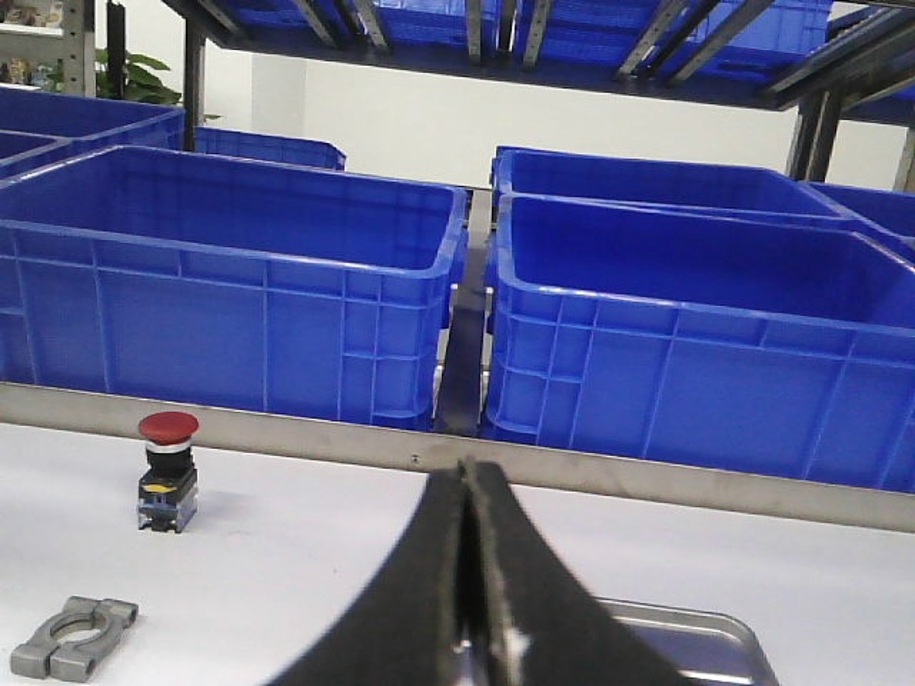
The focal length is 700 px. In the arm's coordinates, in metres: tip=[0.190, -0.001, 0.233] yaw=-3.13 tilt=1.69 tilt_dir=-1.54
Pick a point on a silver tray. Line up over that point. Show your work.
Silver tray: pixel (712, 649)
Spot straight below the gripper: below the image
Gap right in the image ~ 0.167 m
Gap up in the image ~ 0.267 m
Image right, in the arm's axes = (cos(yaw), sin(yaw)) = (cos(-3.13), sin(-3.13)) = (-1.000, -0.012)
Image up, in the arm's axes = (-sin(yaw), cos(yaw)) = (0.012, -1.000)
Move = gap right * image right + gap up * image up = 0.167 * (-1.000, -0.012) + 0.267 * (0.012, -1.000) = (-0.164, -0.269) m
Goal = tip + move = (0.190, -0.001) + (-0.164, -0.269) = (0.026, -0.270) m
Distance to move = sqrt((-0.164)**2 + (-0.269)**2) = 0.315 m
Already lined up (within 0.02 m)? 0.315 >= 0.02, so no
